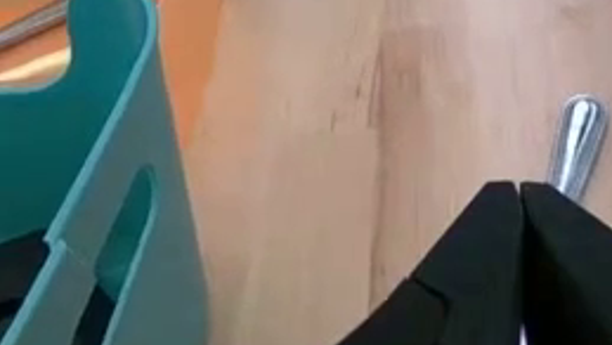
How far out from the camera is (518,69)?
14.07 inches

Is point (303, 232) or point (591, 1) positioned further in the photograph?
point (591, 1)

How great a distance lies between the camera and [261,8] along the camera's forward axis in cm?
43.5

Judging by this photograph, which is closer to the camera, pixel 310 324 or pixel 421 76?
pixel 310 324

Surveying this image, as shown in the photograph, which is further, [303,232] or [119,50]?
[303,232]

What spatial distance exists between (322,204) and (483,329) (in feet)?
0.845

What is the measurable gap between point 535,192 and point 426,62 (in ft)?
0.927

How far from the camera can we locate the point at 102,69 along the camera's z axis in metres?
0.267

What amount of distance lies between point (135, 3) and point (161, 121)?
0.116 ft

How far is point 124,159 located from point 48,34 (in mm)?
284

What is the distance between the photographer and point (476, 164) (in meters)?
0.321

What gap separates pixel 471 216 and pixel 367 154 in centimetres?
24.5

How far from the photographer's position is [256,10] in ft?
1.423

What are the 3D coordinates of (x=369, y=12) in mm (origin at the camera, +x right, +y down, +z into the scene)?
(35, -87, 413)

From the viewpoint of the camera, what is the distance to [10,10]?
482 mm

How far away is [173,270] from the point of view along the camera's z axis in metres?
0.245

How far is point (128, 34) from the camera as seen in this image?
24.6 centimetres

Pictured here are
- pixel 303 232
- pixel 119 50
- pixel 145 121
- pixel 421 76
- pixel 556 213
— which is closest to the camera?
pixel 556 213

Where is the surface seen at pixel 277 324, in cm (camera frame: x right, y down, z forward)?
(-0.9, 5.3, 28.6)

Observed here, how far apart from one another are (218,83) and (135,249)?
0.180m

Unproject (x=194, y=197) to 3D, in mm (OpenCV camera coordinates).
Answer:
(-45, 10, 340)

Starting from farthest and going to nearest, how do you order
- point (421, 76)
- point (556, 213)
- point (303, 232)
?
point (421, 76) → point (303, 232) → point (556, 213)

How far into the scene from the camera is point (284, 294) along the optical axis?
11.60 inches
